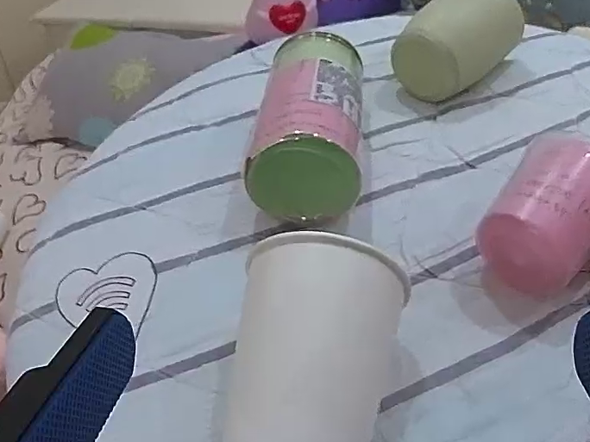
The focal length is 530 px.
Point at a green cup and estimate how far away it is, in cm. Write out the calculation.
Position in the image: (454, 38)
Opposite edges: (425, 4), (487, 74)
Size in pixels = √((487 − 425)² + (74 − 4)²) = 94 px
Real size ≈ 7.2 cm
Distance = focal length × real size ÷ size in pixels = 530 × 7.2 ÷ 94 = 40.6 cm
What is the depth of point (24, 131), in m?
1.176
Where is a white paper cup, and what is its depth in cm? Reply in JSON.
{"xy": [309, 359], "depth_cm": 17.5}
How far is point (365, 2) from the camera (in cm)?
97.9
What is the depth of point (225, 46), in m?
1.113
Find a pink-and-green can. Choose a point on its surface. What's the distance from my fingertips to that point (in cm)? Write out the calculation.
Where the fingertips would meet: at (350, 296), depth ≈ 13.1 cm
Pink-and-green can: at (309, 131), depth ≈ 27.7 cm
Forward = object depth − fingertip depth = 27.7 − 13.1 = 14.6 cm
Right of the fingertips ≈ -2.2 cm
Down from the fingertips ≈ -4.9 cm
Total distance = √(forward² + right² + down²) = √(14.6² + (-2.2)² + (-4.9)²) = 15.6 cm
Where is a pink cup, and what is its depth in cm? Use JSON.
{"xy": [549, 226], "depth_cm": 23.2}
